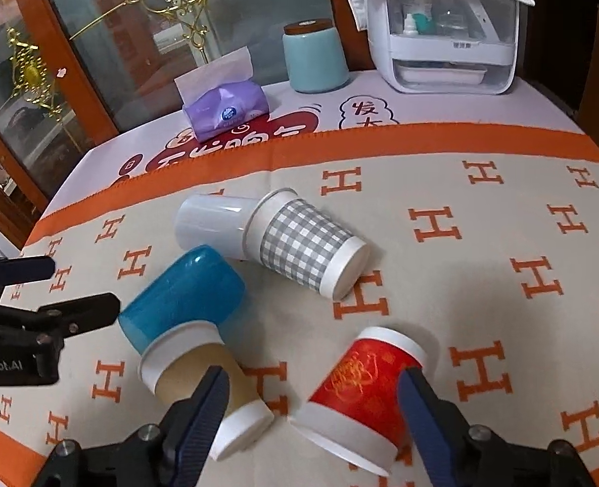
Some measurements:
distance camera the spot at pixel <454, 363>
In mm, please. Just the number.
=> 198
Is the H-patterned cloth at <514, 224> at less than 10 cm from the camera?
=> no
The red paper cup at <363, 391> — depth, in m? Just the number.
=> 0.148
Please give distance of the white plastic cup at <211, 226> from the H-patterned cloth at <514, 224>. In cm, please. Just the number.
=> 29.8
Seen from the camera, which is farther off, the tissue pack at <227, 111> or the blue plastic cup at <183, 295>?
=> tissue pack
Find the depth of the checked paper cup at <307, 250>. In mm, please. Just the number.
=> 223
